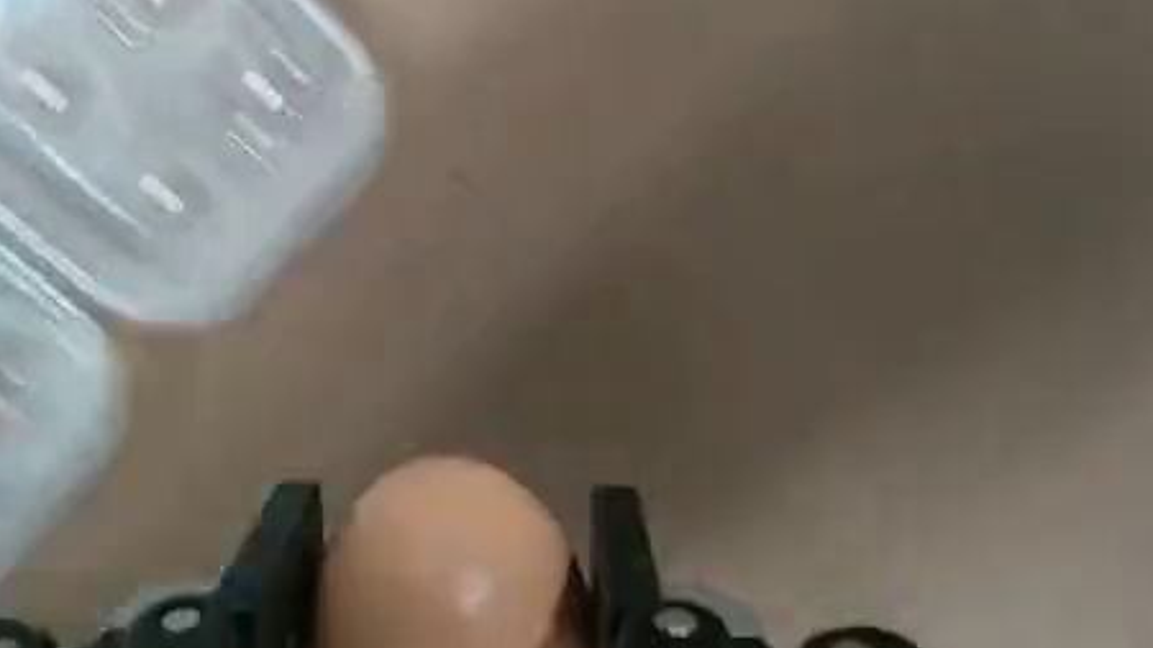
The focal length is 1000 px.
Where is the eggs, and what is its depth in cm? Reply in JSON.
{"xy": [449, 567], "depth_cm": 13.2}
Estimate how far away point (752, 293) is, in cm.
33.7
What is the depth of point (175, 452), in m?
0.33
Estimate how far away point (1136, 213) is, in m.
0.34
